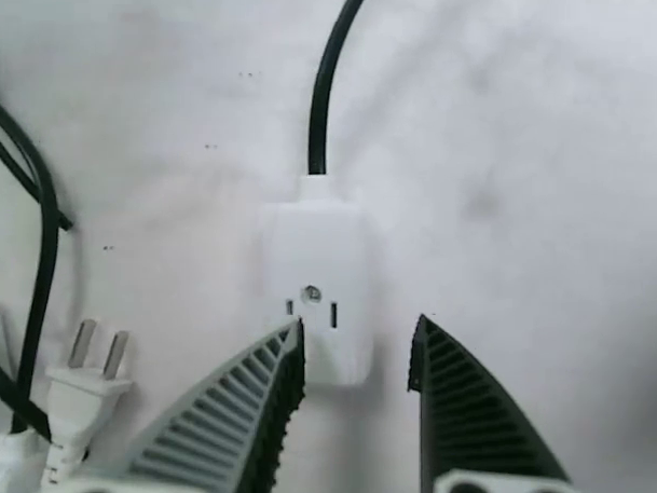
the spot at [474, 352] distance from lens:
13.3 centimetres.
the spot at [285, 483] observed depth:
14.6 centimetres.
front-most of the spot at [640, 159], the loose plug near [83, 380]:
The spot at [640, 159].
3D dist the loose plug near [83, 380] to the spot at [614, 480]:
15.3 centimetres.
